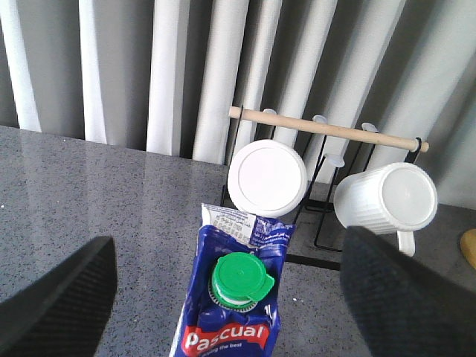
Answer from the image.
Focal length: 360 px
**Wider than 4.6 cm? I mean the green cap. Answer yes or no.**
no

